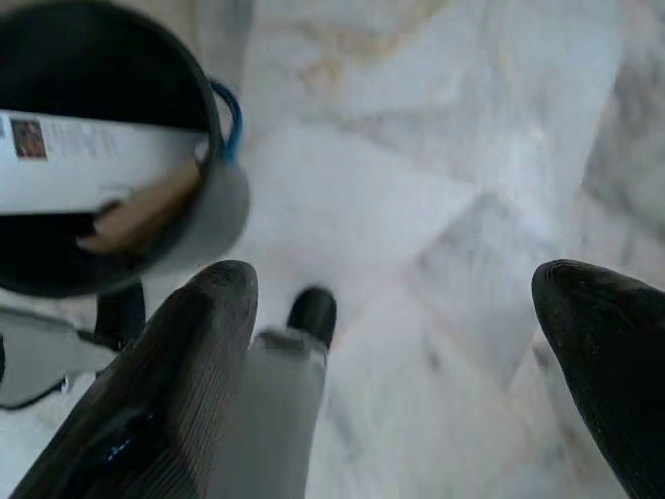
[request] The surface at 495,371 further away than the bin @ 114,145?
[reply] Yep.
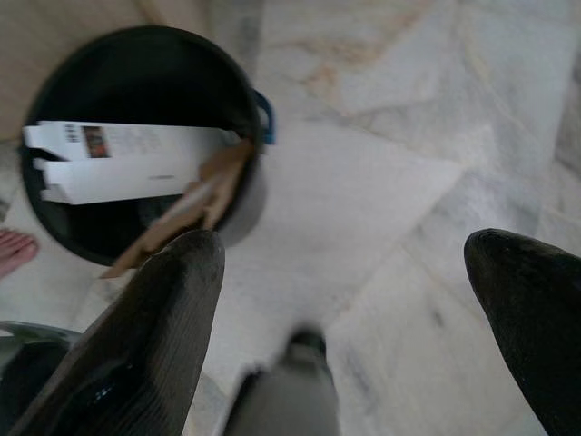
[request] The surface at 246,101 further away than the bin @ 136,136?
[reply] Nope.
